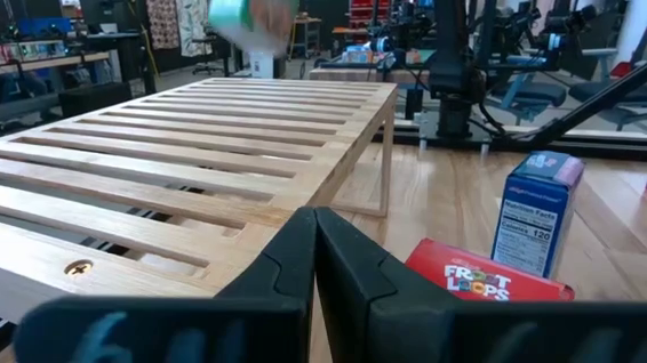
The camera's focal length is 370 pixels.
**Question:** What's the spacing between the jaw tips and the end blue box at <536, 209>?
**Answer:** 255mm in a straight line.

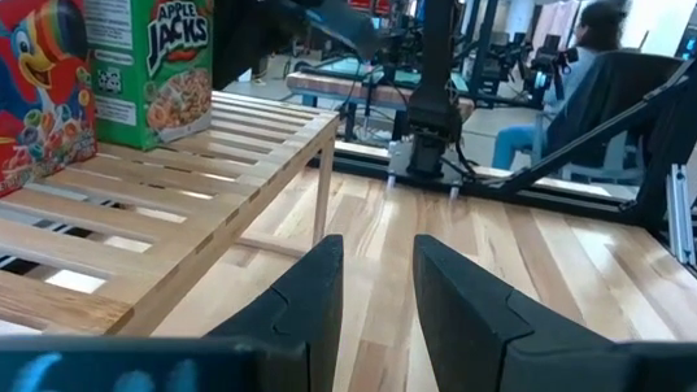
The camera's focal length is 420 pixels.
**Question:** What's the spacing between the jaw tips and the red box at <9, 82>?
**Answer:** 179mm in a straight line.

